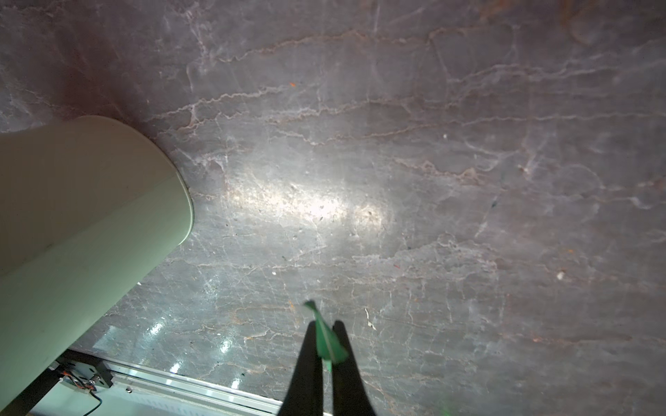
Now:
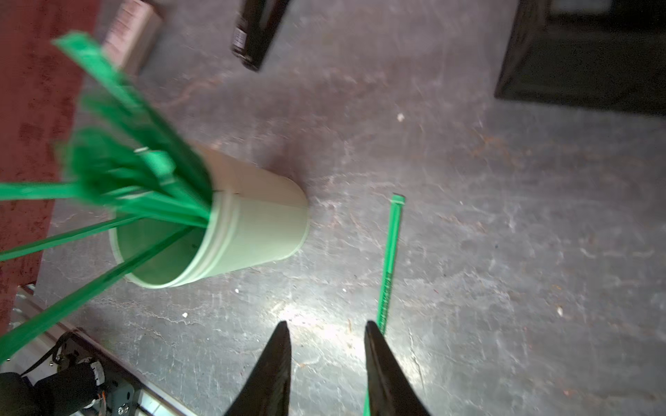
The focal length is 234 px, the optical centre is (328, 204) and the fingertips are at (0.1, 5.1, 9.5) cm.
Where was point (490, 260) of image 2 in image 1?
[479, 225]
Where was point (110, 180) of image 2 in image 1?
out of view
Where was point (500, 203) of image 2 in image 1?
[519, 132]
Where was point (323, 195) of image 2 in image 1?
[191, 145]
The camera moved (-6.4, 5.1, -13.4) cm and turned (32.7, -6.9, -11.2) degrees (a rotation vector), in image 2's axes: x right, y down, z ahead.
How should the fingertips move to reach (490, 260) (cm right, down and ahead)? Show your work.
Same point in image 1: (479, 225)
Lens distortion: small
With the camera's turn undone = (479, 225) rotated by (-32.7, 6.9, 11.2) degrees = (558, 451)
Parallax in y = 451 - 260 = 191 px
Pixels from centre = 451 - 204 = 247 px
Depth = (focal length · move down - pixels from centre · move ahead) / parallax = (234 · 5.1 - 247 · (-13.4)) / 191 = (1193.4 - (-3309.8)) / 191 = 4503.2 / 191 = 23.6 cm
Right of the camera ≈ 16.3 cm
Down from the camera ≈ 5.4 cm
From the fingertips = (right, down, depth) - fingertips = (16.3, 5.4, 23.6) - (0.1, 5.1, 9.5) = (16.2, 0.3, 14.1) cm
Between the fingers? no
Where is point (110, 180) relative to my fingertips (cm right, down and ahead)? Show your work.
Same point in image 1: out of view, so can't triangulate
Depth by eye ≈ 9.8 cm
Right of the camera = (x - centre x) · depth / focal length = (110 - 328) · 9.8 / 234 = -9.1 cm
Down from the camera = (y - centre y) · depth / focal length = (180 - 204) · 9.8 / 234 = -1.0 cm
From the fingertips = (right, down, depth) - fingertips = (-9.1, -1.0, 9.8) - (0.1, 5.1, 9.5) = (-9.2, -6.1, 0.3) cm
Between the fingers? no
